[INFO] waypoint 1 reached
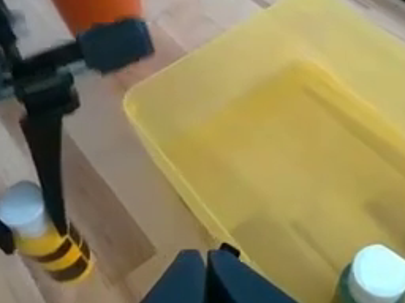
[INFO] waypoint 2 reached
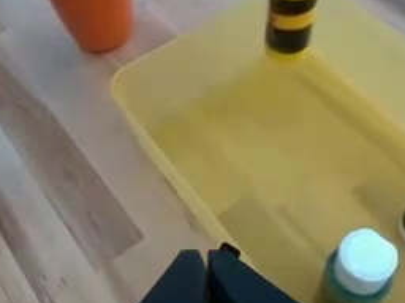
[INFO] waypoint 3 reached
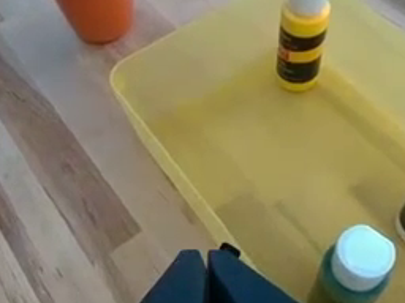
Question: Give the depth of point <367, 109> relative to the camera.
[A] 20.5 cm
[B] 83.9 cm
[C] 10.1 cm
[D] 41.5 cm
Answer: D

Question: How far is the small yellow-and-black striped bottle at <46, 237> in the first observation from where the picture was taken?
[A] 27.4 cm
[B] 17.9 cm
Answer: A

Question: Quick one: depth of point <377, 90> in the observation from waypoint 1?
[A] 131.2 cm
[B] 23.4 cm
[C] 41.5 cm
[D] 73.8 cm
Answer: C

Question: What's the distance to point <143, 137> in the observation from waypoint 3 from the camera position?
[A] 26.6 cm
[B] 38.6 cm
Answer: B

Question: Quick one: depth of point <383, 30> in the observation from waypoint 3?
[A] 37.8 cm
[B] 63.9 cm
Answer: A

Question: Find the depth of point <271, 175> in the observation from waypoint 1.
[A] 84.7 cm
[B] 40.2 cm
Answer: B

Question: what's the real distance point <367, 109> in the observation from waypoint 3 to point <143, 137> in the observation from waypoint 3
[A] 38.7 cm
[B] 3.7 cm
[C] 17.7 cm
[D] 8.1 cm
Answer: C

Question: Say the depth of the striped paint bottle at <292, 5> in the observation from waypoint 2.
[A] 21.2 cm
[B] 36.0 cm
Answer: B

